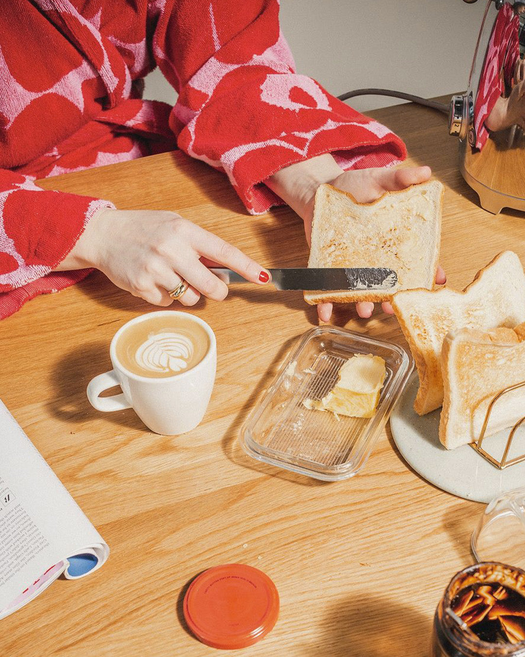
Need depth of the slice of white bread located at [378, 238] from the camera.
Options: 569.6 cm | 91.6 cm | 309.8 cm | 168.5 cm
91.6 cm
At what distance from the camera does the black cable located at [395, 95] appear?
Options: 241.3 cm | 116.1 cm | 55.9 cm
116.1 cm
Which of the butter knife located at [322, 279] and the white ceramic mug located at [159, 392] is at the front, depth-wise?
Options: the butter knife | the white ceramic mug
the white ceramic mug
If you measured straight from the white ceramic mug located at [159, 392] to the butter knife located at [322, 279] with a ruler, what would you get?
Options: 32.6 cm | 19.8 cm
19.8 cm
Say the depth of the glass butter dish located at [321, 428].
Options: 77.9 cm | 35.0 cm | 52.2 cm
77.9 cm
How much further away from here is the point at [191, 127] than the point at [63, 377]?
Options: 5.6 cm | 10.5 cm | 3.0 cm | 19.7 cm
19.7 cm
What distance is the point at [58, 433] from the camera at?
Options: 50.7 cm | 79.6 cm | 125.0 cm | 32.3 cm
79.6 cm
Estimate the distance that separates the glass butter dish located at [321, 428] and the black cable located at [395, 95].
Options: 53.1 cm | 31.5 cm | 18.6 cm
53.1 cm
